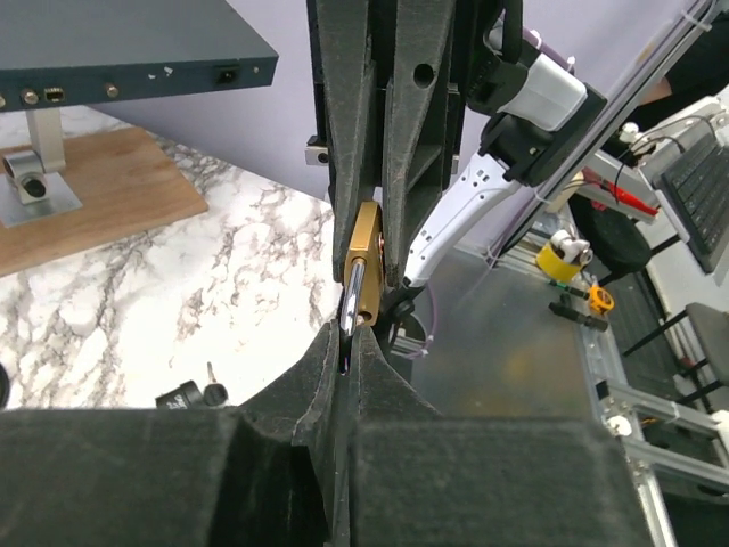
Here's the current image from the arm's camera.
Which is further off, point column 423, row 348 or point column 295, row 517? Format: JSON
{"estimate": "point column 423, row 348"}
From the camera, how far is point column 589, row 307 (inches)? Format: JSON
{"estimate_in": 38.3}
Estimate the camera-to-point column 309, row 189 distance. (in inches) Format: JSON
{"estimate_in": 36.1}
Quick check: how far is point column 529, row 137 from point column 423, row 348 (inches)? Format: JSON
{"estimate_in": 14.8}
